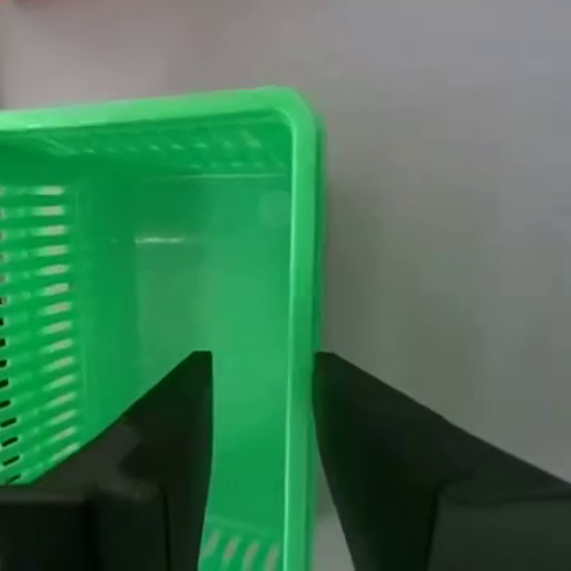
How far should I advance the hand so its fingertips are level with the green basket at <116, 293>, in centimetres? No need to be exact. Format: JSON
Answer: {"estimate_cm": 8}
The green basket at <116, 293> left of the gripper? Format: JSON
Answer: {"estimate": true}
